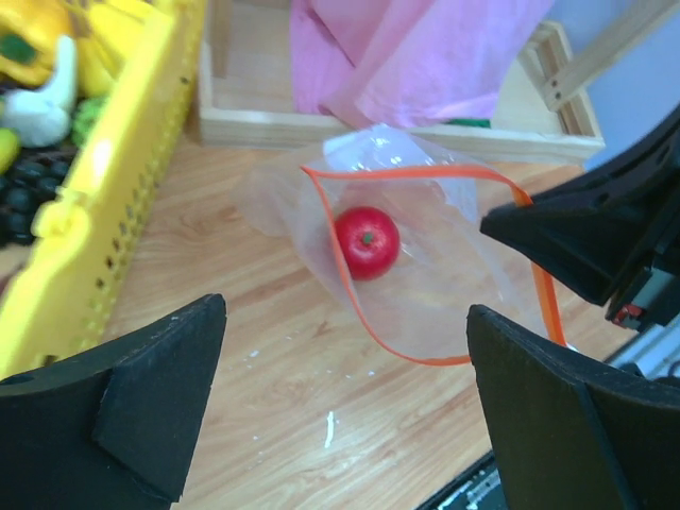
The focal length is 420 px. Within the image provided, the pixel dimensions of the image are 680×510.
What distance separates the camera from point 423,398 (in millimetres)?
455

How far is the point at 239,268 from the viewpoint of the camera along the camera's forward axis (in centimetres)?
44.1

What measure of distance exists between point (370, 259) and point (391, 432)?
184 millimetres

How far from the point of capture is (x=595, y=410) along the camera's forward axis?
0.236ft

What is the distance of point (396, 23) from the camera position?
323 mm

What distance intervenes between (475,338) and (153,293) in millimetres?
355

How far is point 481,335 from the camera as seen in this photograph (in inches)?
5.22

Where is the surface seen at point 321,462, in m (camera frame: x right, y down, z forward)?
(-0.025, 0.199, 0.403)

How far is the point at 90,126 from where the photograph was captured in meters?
0.365

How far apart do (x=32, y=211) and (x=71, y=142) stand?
0.078 metres

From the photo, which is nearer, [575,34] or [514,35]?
[514,35]

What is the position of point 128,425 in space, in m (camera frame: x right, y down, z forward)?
(-0.046, 0.035, 0.086)

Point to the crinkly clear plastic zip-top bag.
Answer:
(446, 287)

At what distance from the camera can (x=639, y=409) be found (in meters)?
0.061

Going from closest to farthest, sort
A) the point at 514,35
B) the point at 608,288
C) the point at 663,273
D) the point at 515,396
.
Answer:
the point at 515,396, the point at 663,273, the point at 608,288, the point at 514,35

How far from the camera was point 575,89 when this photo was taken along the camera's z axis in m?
0.626

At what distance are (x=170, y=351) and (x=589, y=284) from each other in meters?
0.212

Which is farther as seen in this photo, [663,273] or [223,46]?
[223,46]
